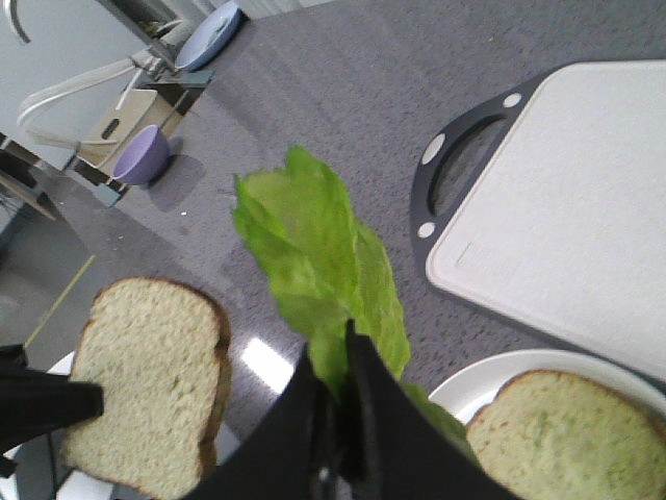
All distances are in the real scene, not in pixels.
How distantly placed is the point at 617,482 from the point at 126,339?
0.29 metres

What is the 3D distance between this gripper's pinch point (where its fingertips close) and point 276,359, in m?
0.39

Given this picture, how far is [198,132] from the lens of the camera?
1.05 metres

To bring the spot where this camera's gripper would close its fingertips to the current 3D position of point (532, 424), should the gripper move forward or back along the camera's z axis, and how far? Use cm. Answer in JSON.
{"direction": "forward", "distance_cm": 16.5}

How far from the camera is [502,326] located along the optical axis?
14.35 inches

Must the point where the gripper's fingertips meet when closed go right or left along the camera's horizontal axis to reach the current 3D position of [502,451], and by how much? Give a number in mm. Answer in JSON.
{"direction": "right", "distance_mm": 91}

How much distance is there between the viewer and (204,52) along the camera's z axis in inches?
48.90

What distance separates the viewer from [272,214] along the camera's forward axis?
0.360ft

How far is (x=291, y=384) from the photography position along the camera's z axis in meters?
0.09

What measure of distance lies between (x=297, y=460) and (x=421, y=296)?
14.56 inches

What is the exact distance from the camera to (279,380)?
18.85 inches

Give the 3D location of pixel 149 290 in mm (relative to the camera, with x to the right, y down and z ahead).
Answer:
(-120, 35, 343)

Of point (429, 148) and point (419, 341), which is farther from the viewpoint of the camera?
point (429, 148)

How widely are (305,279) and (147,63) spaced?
4.675ft

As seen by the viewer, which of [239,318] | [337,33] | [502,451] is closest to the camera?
[502,451]

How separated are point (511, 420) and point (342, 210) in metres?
0.22

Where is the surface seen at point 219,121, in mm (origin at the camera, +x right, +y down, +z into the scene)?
(-218, -229, 1010)

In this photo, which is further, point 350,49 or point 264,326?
point 350,49

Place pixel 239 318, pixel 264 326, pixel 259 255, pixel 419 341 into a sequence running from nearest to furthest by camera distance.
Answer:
pixel 259 255
pixel 419 341
pixel 264 326
pixel 239 318

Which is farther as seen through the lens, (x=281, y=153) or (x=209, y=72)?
(x=209, y=72)

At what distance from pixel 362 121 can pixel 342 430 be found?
1.924 ft

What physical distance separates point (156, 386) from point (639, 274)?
311mm

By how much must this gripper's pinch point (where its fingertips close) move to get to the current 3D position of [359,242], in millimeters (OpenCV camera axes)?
(5, -31, 22)

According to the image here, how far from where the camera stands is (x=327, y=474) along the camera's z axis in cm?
8.2

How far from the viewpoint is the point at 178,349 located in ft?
1.08

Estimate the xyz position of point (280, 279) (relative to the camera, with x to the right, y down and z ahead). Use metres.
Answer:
(-0.010, 0.009, 0.108)

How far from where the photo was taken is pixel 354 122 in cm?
67.3
